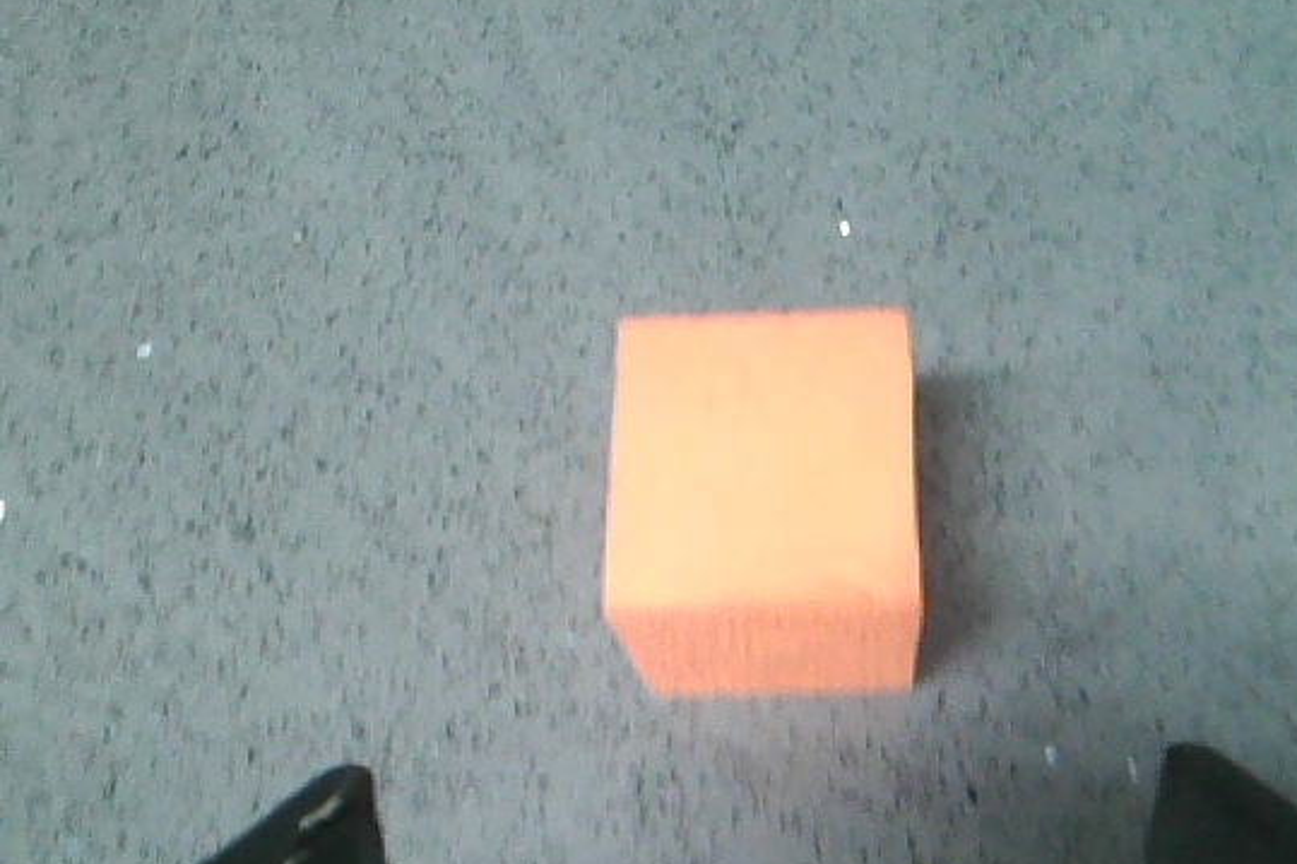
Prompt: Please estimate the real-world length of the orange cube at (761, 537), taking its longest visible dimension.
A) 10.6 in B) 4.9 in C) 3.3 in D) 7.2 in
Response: C) 3.3 in

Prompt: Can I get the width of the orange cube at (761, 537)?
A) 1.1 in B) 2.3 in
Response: B) 2.3 in

